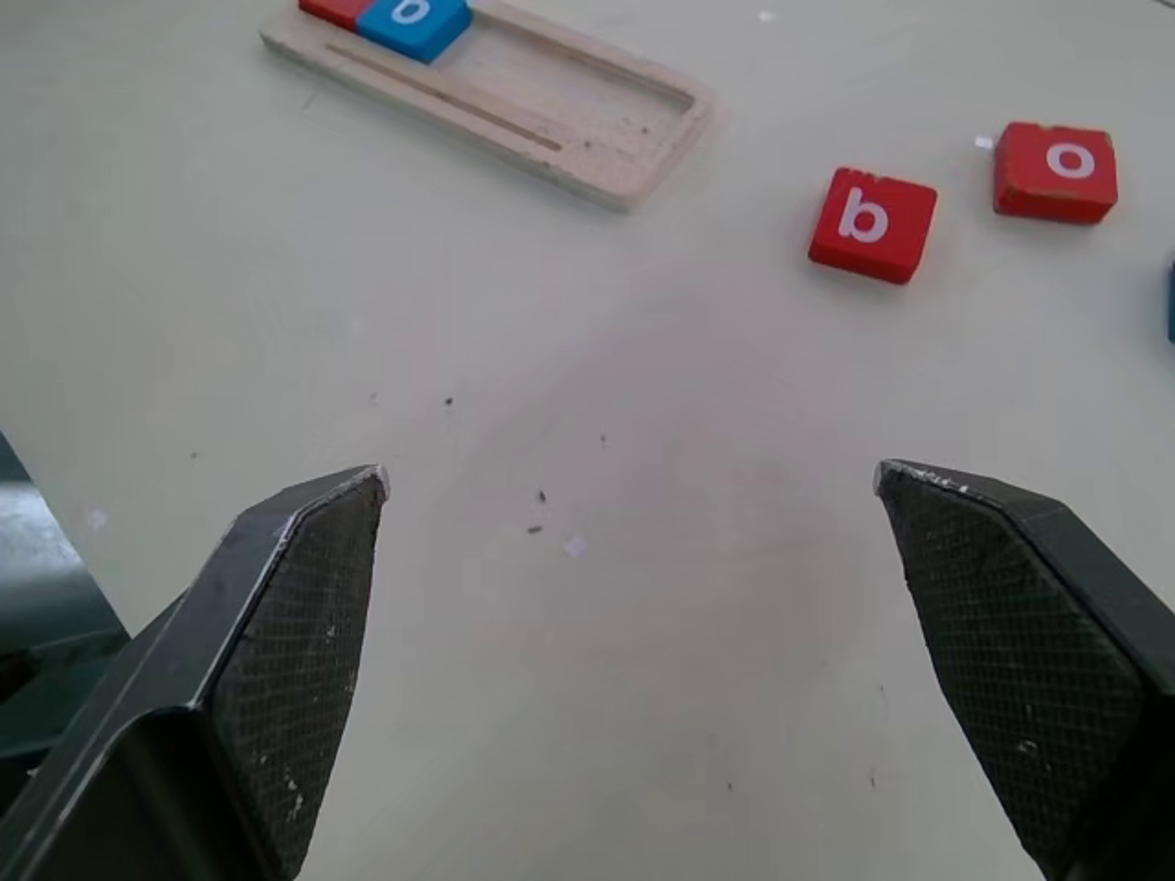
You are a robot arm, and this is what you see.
Prompt: Judging by the image, how wide do you think the red block at (x=874, y=219) is (inches)? Digits only.
Response: 1.2

Prompt: Depth comparison between the red block at (x=874, y=219) and the blue block at (x=417, y=28): which is farther?
Response: blue block

